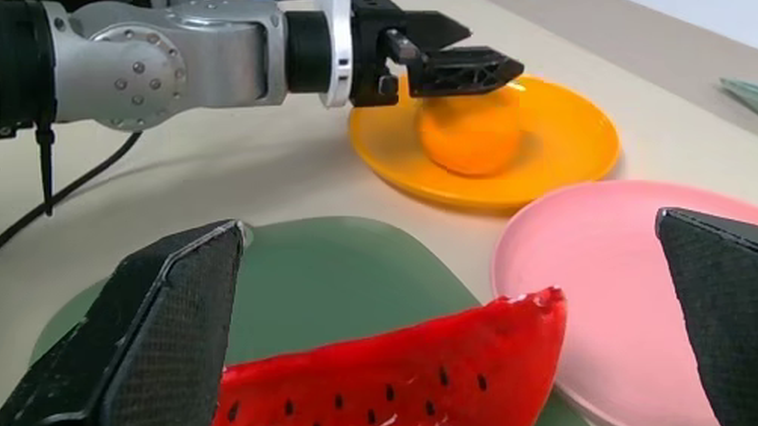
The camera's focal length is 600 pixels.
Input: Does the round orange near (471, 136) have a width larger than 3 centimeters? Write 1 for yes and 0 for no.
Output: 1
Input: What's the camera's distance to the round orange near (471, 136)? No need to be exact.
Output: 39 centimeters
